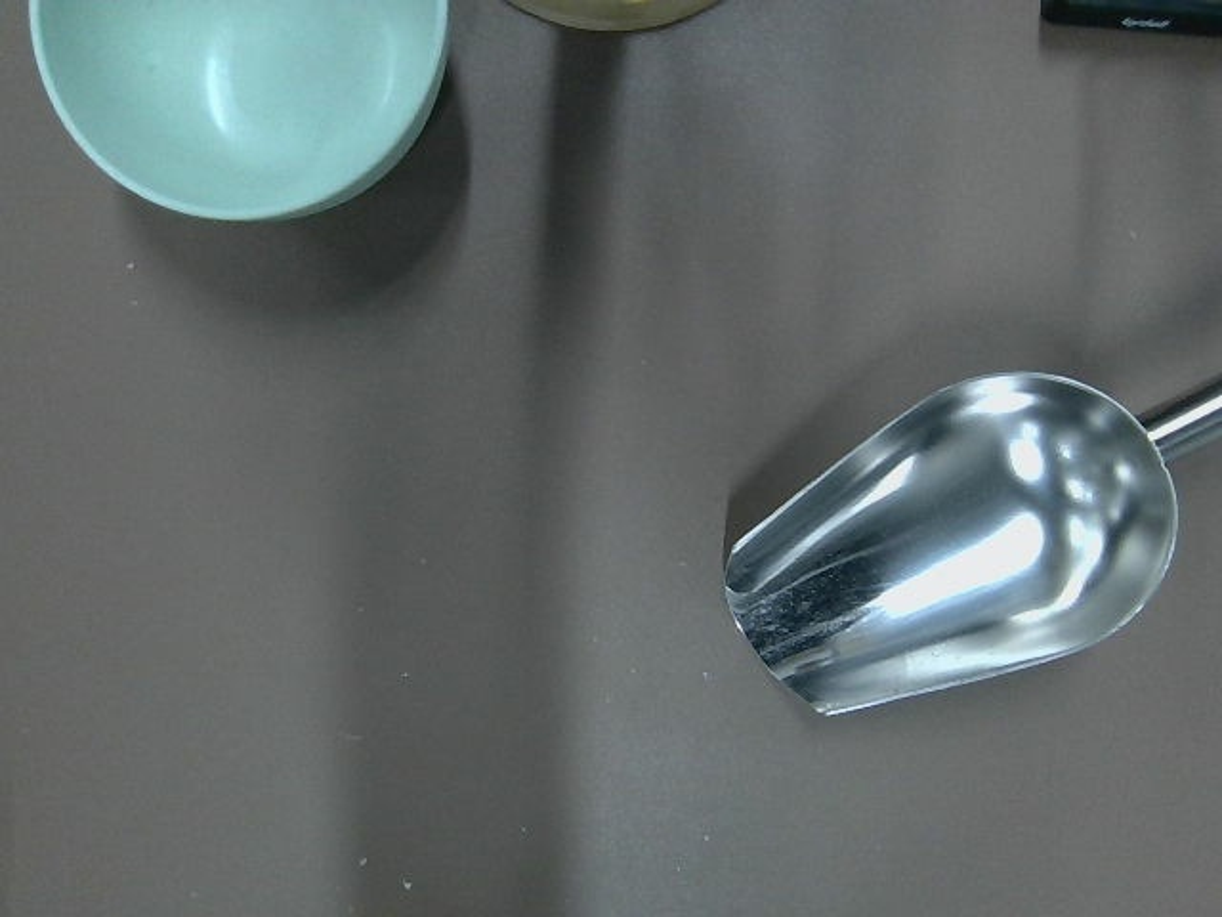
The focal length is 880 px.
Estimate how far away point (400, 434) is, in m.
0.33
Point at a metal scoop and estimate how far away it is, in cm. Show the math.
Position in the image: (957, 539)
Edges: (726, 597), (1170, 476)
Apparent size = sqrt((1170 - 726)**2 + (597 - 476)**2) = 460 px
Actual size ~ 14.8 cm
Distance from the camera = focal length * actual size / apparent size = 880 * 14.8 / 460 = 28.3 cm
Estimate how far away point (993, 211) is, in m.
0.32
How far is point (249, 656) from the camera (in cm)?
33.9
